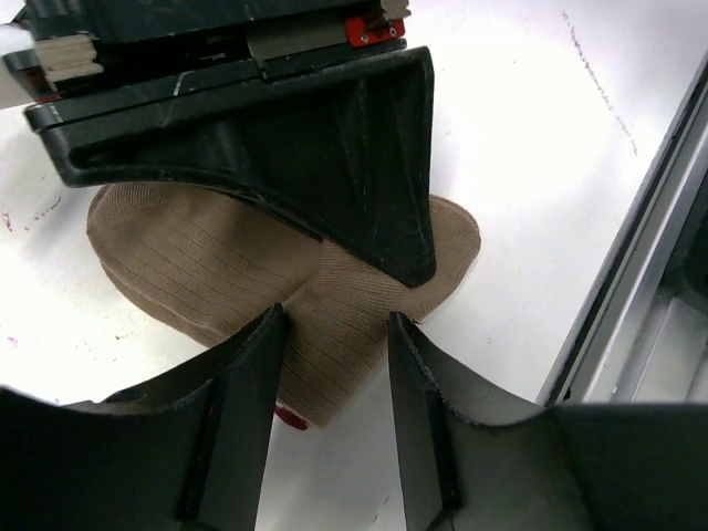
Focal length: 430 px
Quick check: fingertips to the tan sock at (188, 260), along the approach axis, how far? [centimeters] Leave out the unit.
3.1
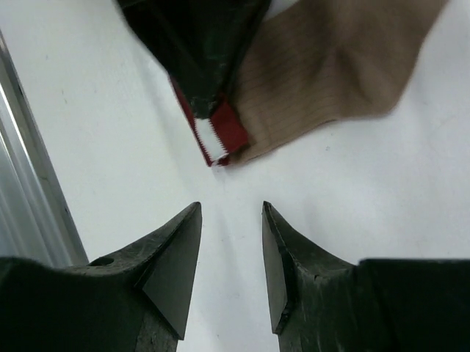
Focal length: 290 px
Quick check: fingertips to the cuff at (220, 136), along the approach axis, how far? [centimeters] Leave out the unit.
6.2
